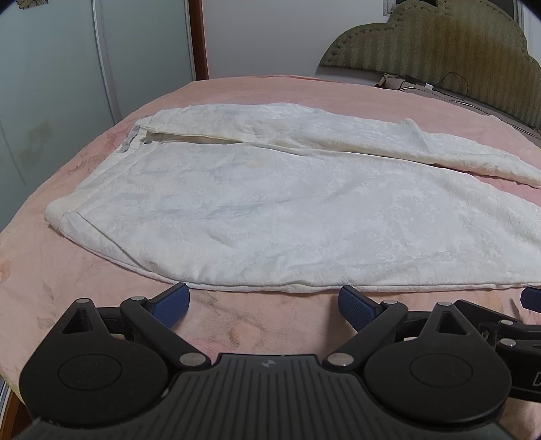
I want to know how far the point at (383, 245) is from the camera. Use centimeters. 20.4 cm
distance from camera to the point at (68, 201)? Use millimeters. 246 mm
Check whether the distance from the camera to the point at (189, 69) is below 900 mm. No
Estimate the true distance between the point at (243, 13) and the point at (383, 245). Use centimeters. 158.5 cm
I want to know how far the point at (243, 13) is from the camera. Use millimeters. 1101 mm
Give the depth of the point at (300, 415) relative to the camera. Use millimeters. 42 mm
